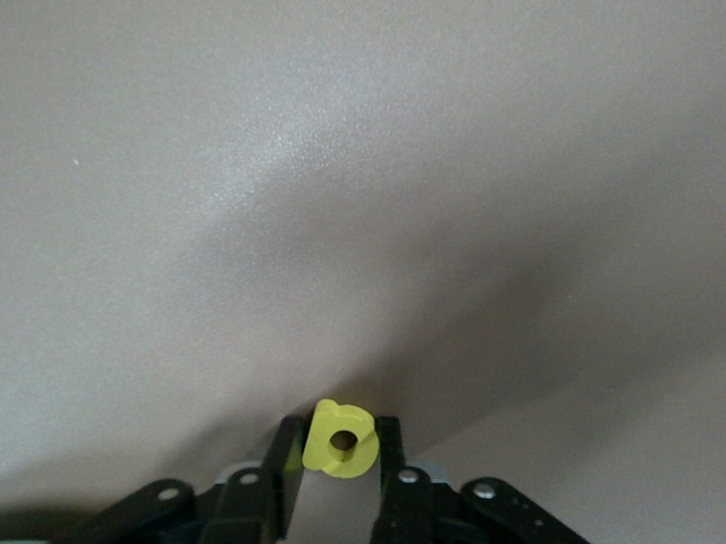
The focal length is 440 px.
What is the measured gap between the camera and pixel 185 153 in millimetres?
140

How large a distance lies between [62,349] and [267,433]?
0.076 metres

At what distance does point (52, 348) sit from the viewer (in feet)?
0.495

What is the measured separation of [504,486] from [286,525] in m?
0.066

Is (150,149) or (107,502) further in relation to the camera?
(107,502)

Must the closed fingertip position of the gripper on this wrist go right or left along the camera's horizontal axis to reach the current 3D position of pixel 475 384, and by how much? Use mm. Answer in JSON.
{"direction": "right", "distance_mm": 48}

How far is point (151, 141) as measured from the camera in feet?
0.458

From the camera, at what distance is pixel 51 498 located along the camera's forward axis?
0.524 feet

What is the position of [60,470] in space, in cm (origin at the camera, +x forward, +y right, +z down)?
(15.8, -11.1, 7.0)

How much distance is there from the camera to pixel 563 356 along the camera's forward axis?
0.151m

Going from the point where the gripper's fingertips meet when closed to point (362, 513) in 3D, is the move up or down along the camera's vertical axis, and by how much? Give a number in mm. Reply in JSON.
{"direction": "down", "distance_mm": 25}

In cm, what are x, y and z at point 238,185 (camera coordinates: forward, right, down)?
(14.2, -4.1, -3.0)

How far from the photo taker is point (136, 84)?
137 millimetres

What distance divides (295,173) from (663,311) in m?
0.132

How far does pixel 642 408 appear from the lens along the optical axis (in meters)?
0.154

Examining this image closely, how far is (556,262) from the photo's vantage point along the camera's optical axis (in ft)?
0.479

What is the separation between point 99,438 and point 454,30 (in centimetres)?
18.3

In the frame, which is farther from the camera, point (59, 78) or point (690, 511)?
point (690, 511)

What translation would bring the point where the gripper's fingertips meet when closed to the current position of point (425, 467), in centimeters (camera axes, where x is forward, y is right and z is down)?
(-1.2, 3.1, 0.4)

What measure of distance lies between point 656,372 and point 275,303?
13.4 cm

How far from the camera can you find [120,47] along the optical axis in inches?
5.31

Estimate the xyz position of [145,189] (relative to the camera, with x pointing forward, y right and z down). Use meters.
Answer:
(0.142, -0.072, -0.028)

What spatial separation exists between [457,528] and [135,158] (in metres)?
0.143

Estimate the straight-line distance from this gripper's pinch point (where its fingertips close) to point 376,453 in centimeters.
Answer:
2.0
